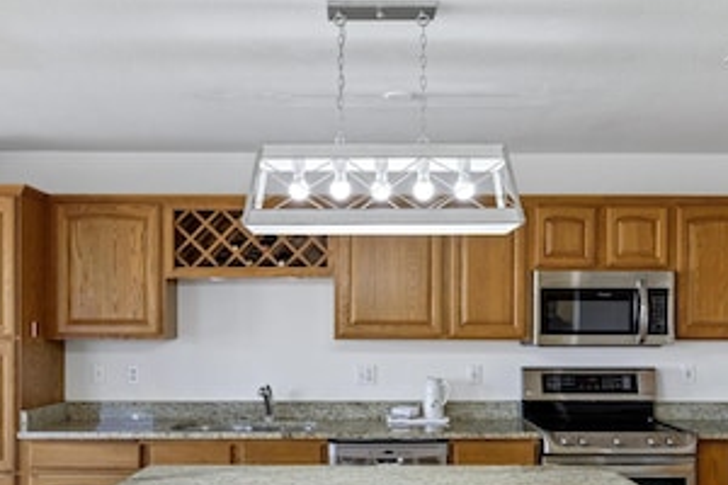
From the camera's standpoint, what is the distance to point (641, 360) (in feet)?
17.1

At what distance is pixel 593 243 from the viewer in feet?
16.4

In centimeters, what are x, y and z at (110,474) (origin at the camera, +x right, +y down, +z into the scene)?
(-132, 121, 452)

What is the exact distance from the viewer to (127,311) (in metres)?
4.93

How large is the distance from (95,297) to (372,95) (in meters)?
2.05

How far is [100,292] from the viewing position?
16.2 ft

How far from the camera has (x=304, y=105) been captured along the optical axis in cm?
411

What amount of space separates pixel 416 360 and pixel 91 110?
7.46 feet

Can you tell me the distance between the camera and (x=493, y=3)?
9.35 ft

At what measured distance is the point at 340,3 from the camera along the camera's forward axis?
285 cm

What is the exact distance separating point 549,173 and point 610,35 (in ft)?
7.16

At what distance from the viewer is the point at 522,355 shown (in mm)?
5222

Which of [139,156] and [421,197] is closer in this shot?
[421,197]

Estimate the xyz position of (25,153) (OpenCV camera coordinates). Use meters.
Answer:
(-1.98, -0.50, 5.29)

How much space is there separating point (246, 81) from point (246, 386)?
2.13m

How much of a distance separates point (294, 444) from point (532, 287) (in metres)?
1.59

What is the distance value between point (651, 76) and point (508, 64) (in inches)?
25.3

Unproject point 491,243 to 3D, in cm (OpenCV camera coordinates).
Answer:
(71, 2, 498)

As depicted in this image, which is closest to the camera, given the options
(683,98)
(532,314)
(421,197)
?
(421,197)

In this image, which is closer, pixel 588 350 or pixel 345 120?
pixel 345 120

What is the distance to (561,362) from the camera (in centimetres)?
522

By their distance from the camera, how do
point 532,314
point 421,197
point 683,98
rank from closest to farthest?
point 421,197 < point 683,98 < point 532,314
